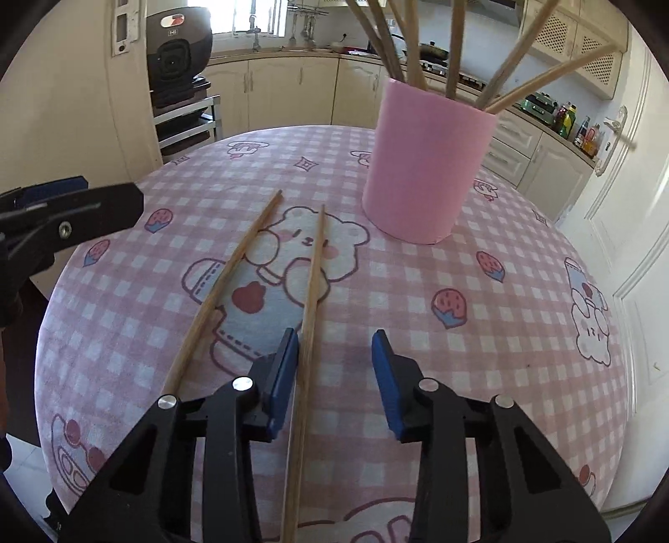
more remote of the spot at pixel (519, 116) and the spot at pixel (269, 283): spot at pixel (519, 116)
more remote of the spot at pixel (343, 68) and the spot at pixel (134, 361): spot at pixel (343, 68)
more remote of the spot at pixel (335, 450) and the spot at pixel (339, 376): spot at pixel (339, 376)
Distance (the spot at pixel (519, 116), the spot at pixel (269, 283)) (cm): 171.1
